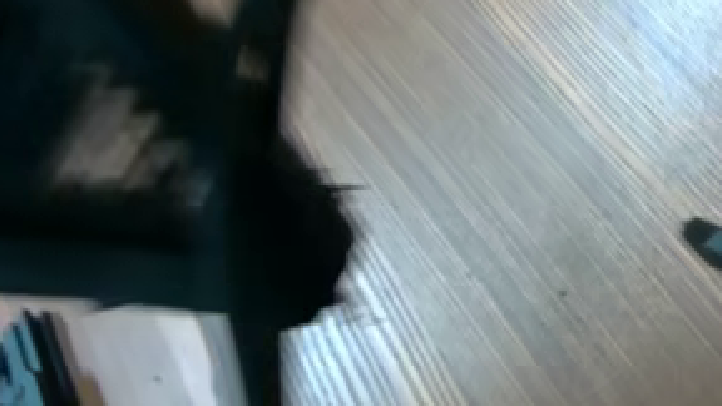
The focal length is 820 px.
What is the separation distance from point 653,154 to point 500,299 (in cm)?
9.7

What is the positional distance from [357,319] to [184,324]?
0.422ft

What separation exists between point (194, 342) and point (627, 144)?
10.94 inches

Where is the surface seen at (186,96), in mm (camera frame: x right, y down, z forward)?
(-22, -14, 112)

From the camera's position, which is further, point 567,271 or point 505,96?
point 505,96

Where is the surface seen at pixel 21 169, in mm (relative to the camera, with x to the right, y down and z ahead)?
(-44, -5, 116)

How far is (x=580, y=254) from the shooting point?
0.353m

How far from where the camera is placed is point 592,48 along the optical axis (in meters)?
0.367

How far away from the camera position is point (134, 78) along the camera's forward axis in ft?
0.364

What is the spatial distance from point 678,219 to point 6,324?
0.478 m

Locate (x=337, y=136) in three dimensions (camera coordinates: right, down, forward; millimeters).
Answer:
(-11, -37, 456)

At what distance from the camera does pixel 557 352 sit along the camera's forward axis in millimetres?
350

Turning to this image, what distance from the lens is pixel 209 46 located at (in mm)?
115

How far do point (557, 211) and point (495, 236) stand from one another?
3.4 cm

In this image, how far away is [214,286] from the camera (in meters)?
0.121

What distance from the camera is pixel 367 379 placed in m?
0.413

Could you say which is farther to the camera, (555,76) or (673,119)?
(555,76)

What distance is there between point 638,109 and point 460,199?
0.321 feet

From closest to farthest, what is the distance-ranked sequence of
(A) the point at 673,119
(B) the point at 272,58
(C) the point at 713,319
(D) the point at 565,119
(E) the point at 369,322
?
1. (B) the point at 272,58
2. (C) the point at 713,319
3. (A) the point at 673,119
4. (D) the point at 565,119
5. (E) the point at 369,322

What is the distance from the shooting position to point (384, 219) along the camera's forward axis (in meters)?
0.425

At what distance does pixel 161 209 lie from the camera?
0.120 m

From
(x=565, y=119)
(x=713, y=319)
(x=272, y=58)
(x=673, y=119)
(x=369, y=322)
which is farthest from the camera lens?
(x=369, y=322)

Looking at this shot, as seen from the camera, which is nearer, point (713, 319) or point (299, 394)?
point (713, 319)
